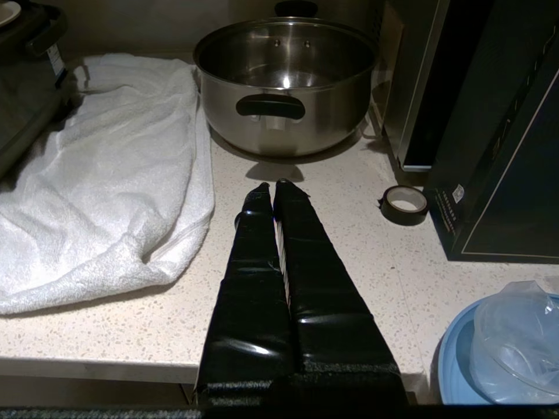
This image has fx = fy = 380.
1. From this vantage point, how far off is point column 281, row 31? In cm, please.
61.4cm.
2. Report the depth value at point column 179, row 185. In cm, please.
46.7cm.
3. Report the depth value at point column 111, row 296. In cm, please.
35.9cm.
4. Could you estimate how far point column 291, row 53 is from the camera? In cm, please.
62.8cm.
